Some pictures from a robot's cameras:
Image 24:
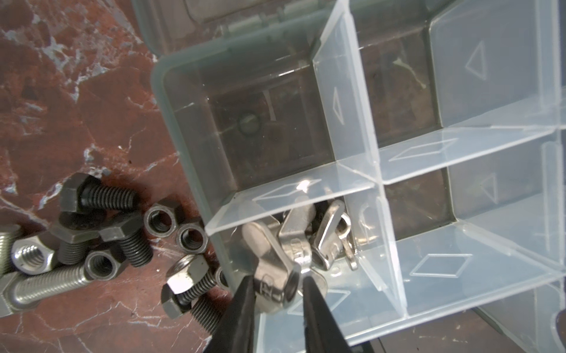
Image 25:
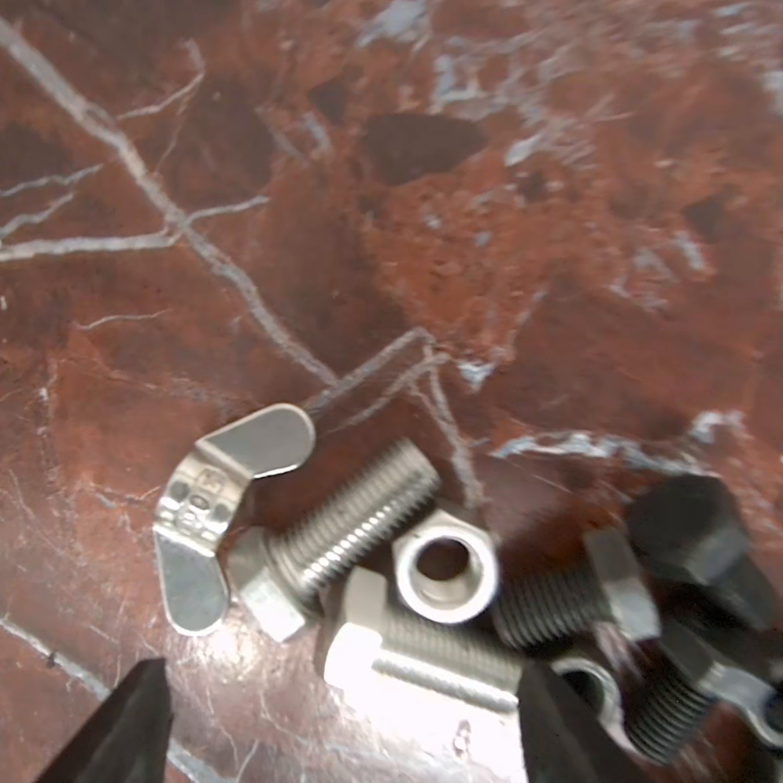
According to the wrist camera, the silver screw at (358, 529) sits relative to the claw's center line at 0.3 inches up.
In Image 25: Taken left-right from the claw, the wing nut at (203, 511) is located 1.3 inches to the left.
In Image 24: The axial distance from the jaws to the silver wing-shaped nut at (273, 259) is 0.5 inches.
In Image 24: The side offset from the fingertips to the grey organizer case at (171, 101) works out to 1.8 inches to the left.
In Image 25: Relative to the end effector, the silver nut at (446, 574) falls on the right.
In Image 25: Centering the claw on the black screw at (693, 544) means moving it 2.9 inches to the right and 0.5 inches up.
